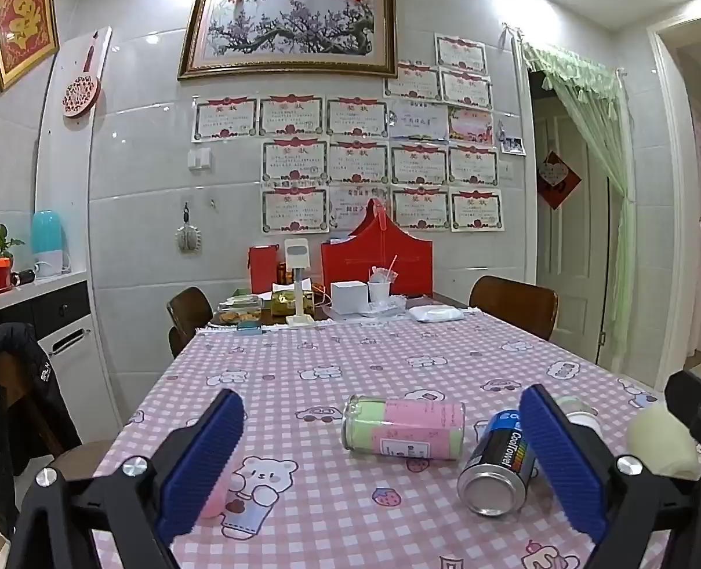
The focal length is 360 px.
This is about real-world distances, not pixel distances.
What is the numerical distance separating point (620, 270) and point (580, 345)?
0.64 metres

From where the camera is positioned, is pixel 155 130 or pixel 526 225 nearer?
pixel 155 130

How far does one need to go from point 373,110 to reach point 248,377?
4.084 feet

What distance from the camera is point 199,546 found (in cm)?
23.3

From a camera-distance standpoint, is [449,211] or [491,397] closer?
[491,397]

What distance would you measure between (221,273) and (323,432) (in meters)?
1.11

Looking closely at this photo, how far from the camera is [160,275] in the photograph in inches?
53.75

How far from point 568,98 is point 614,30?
0.98 metres

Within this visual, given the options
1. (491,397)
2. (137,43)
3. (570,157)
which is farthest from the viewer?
(570,157)

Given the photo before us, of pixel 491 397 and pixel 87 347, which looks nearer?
pixel 491 397

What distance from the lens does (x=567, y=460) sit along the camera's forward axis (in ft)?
0.23

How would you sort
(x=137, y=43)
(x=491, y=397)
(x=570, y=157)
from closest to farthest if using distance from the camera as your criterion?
(x=491, y=397) < (x=137, y=43) < (x=570, y=157)

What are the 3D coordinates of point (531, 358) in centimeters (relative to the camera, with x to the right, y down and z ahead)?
(35.9, 14.8, 64.0)

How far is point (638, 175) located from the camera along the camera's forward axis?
5.511ft

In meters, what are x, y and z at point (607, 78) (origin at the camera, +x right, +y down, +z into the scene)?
(1.605, -1.345, 1.558)

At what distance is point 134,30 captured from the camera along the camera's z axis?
114.5 centimetres

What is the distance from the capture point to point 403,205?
1500 mm

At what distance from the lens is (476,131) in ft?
4.94

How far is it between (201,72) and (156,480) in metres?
1.62

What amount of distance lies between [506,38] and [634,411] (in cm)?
190.2

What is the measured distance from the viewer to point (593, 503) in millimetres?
56

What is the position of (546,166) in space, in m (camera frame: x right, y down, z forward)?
(1.392, -0.867, 2.199)

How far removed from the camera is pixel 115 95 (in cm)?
119.6
